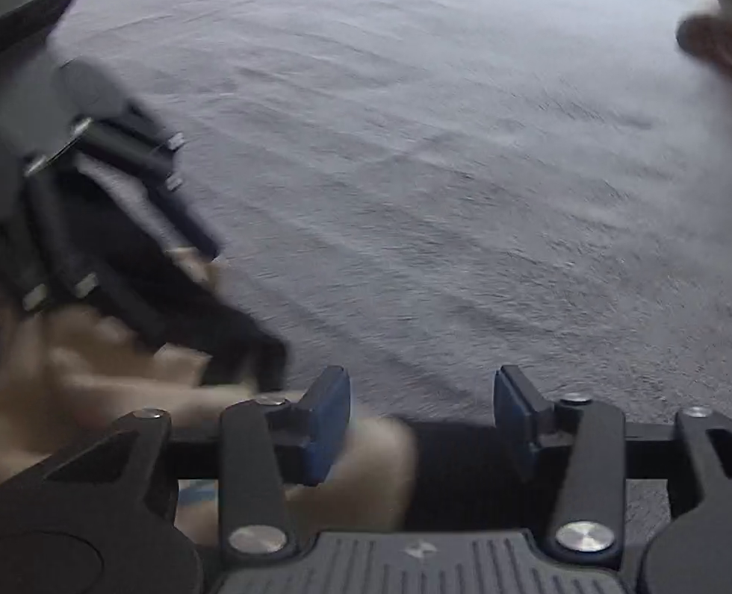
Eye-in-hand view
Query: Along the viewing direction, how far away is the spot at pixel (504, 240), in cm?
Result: approximately 38.0 cm
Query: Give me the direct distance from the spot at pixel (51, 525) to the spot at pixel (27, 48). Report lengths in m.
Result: approximately 0.297 m
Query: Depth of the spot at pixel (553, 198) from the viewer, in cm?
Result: approximately 41.5 cm
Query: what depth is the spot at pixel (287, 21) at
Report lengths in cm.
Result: approximately 69.2 cm
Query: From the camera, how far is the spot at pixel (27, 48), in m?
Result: approximately 0.250 m
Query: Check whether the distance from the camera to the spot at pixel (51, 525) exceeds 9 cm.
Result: no
